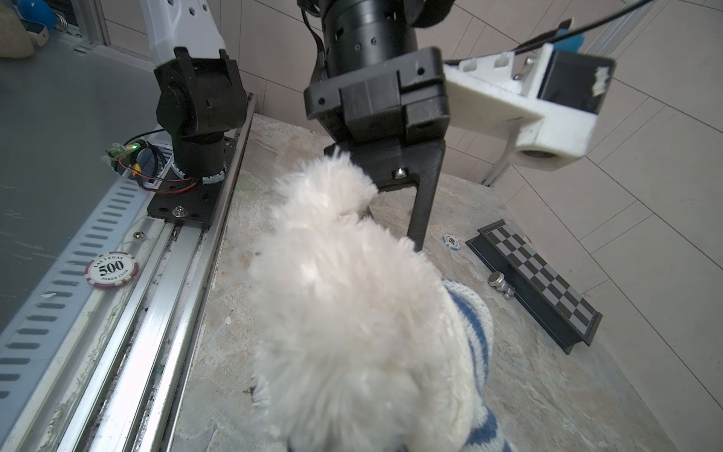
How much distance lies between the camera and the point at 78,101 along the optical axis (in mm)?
384

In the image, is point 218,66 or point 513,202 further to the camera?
point 513,202

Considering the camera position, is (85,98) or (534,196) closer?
(85,98)

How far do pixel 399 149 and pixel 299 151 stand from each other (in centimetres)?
42.6

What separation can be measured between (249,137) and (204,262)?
282mm

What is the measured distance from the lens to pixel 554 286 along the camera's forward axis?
492mm

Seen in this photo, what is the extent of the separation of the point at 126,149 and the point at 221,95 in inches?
6.06

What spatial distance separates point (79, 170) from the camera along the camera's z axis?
315 millimetres

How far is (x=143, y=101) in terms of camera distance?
1.434 ft

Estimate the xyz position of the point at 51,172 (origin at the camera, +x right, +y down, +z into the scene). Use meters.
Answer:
(-0.351, -0.080, 0.301)

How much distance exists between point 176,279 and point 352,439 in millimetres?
289

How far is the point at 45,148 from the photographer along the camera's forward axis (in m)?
0.32

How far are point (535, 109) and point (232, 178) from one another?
39.4 centimetres

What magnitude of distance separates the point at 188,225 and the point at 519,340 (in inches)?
20.70

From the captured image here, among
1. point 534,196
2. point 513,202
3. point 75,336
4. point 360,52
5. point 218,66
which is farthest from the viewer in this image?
point 513,202

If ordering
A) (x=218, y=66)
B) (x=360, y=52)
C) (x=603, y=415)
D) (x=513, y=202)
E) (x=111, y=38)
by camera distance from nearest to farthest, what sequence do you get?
(x=360, y=52) → (x=218, y=66) → (x=603, y=415) → (x=111, y=38) → (x=513, y=202)

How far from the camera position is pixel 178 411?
217 mm

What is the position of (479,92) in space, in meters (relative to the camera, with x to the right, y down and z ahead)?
(0.067, -0.071, 0.129)

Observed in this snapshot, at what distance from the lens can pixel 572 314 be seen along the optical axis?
45.6cm

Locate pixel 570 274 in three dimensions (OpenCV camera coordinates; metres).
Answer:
(0.520, 0.069, 0.595)

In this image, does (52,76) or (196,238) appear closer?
(196,238)

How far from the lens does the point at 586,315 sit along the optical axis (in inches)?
18.53

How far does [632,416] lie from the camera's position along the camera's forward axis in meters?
0.41
